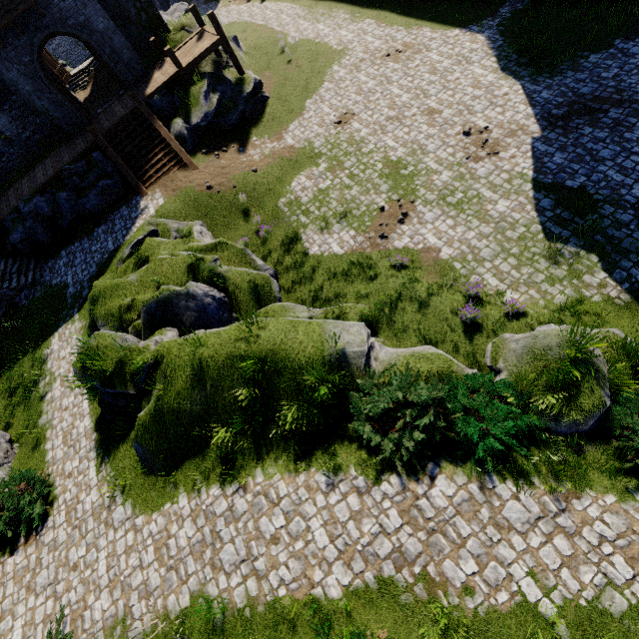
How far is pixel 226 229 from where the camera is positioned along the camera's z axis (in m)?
16.3

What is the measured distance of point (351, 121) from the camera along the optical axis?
17078 millimetres

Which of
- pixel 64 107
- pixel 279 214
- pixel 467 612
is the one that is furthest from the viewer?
pixel 64 107

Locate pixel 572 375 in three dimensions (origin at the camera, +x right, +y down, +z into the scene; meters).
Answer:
(5.46, 1.22, 6.89)

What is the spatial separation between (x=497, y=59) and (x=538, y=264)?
11.9 metres

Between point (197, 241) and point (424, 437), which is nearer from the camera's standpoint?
point (424, 437)

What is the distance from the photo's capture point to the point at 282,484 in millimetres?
7672

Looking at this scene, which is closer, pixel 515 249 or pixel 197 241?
pixel 515 249

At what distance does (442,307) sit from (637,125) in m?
9.88

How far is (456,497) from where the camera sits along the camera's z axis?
6.71 meters

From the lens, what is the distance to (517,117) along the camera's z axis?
13.4m

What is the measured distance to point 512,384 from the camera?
730 centimetres

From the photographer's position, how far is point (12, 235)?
56.7 feet

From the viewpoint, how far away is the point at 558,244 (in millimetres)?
10570

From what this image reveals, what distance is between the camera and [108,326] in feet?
42.0

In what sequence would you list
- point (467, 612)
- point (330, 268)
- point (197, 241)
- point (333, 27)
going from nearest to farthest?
point (467, 612) < point (330, 268) < point (197, 241) < point (333, 27)

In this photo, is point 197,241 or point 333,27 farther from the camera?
point 333,27

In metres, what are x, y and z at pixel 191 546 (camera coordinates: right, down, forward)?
(-3.09, 5.48, 7.70)

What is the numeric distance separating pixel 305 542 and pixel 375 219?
1172 cm

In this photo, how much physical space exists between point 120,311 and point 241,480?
8761 mm

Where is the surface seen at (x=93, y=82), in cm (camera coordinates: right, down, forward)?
(-1787, -1874, 2525)

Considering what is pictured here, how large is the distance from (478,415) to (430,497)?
2045mm

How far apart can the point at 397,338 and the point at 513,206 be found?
6.68 metres
